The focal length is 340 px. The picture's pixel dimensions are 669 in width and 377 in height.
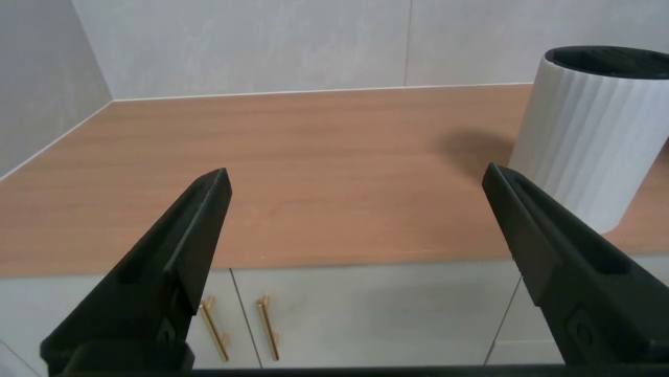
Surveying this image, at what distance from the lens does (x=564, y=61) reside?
1.305ft
